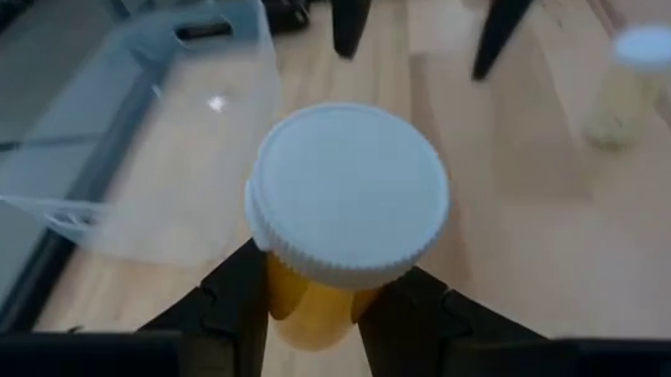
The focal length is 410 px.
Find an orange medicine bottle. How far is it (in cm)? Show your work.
Pixel: (349, 197)
Endpoints: (260, 146), (395, 278)
Apparent size = sqrt((395 - 260)^2 + (278 - 146)^2) = 189 px
Real size: about 2.8 cm
Depth = focal length * real size / apparent size = 410 * 2.8 / 189 = 6.1 cm
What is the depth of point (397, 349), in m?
0.075
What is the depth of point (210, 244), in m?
0.275
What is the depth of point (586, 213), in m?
0.212
